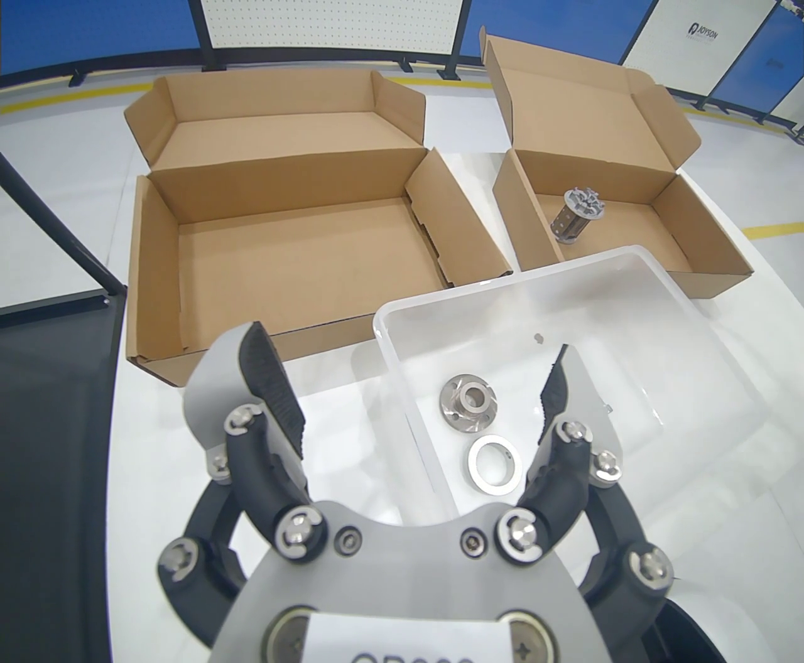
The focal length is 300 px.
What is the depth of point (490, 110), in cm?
154.1
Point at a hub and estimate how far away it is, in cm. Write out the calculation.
Location: (467, 401)
Endpoints: (446, 382), (489, 425)
Apparent size = √((489 - 446)² + (425 - 382)²) = 61 px
Physical size ≈ 5.7 cm
Distance = focal length × physical size / apparent size = 300 × 5.7 / 61 = 28.0 cm
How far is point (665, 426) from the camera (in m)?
0.311
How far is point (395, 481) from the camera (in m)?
0.264
